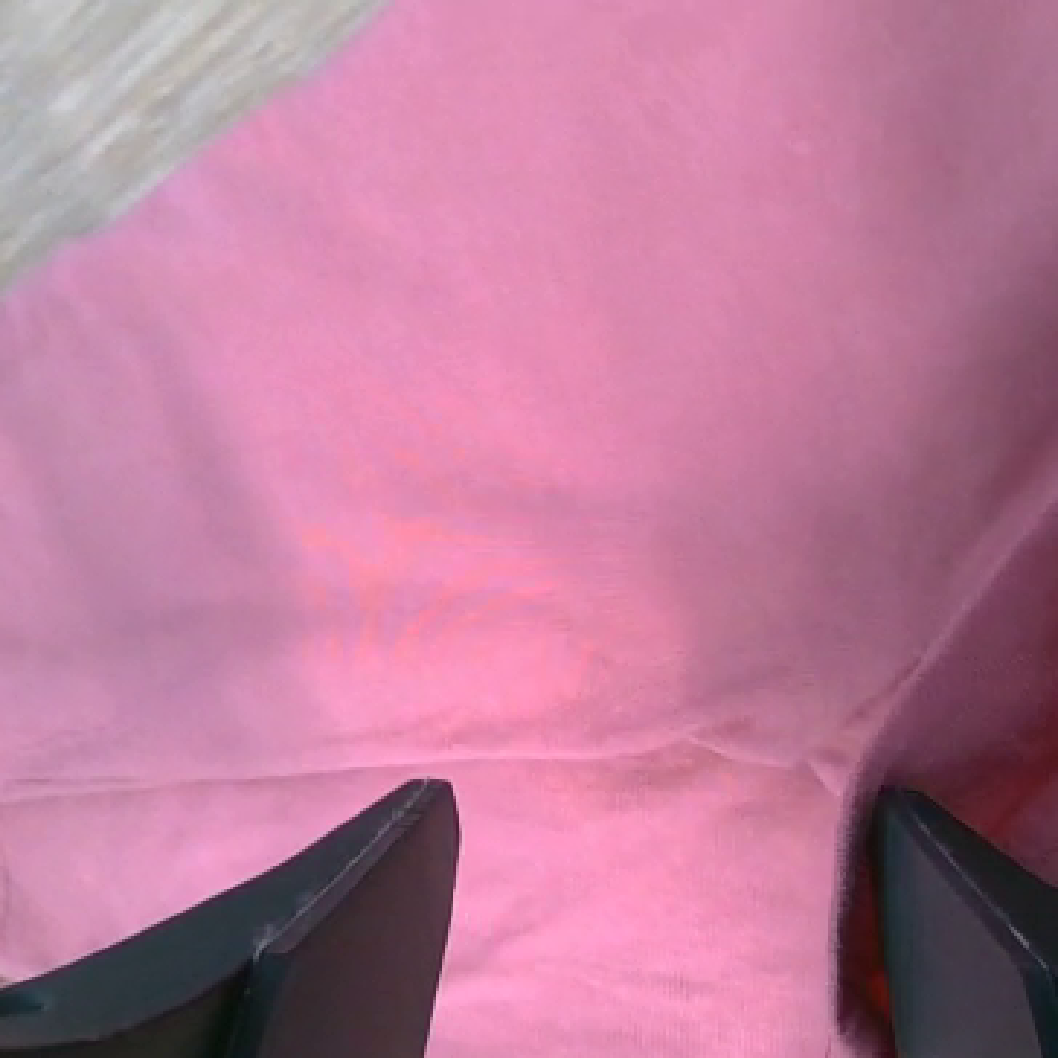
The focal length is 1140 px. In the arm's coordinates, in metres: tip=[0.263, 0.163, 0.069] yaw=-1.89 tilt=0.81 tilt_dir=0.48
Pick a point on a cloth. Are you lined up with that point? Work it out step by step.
Cloth: pixel (669, 417)
Where the gripper would land if lowered vertically: (828, 718)
Offset right in the picture ≈ -0.038 m
Offset up in the picture ≈ 0.044 m
Picture right, in the arm's axes = (cos(yaw), sin(yaw)) = (cos(-1.89), sin(-1.89)) = (-0.314, -0.949)
Picture up, in the arm's axes = (-sin(yaw), cos(yaw)) = (0.949, -0.314)
Move = offset right · picture right + offset up · picture up = -0.038 · (-0.314, -0.949) + 0.044 · (0.949, -0.314) = (0.054, 0.022) m
Goal = tip + move = (0.263, 0.163) + (0.054, 0.022) = (0.317, 0.185) m
Distance to move = √(0.054² + 0.022²) = 0.058 m
Lined up (within 0.02 m)? 0.058 ≥ 0.02, so no
